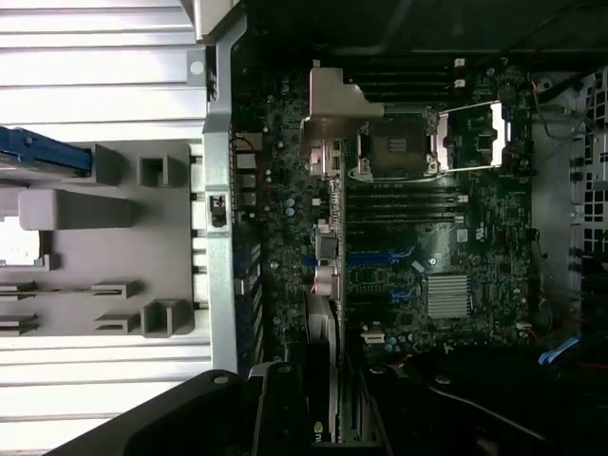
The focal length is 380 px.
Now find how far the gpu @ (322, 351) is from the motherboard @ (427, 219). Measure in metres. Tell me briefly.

The straight-line distance between the motherboard @ (427, 219) and the gpu @ (322, 351) is 0.286 meters.

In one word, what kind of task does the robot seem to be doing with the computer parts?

Assembly

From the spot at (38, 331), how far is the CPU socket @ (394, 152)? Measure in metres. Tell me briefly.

Between the spot at (38, 331) and the CPU socket @ (394, 152), the distance is 0.425 meters.

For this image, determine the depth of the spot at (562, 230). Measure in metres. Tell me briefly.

The spot at (562, 230) has a depth from the camera of 0.408 meters.

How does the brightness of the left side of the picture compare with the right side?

The left side is much brighter, while the right side is rather dark.

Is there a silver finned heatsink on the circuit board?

Yes, a silver finned heatsink sits on the right part of the board.

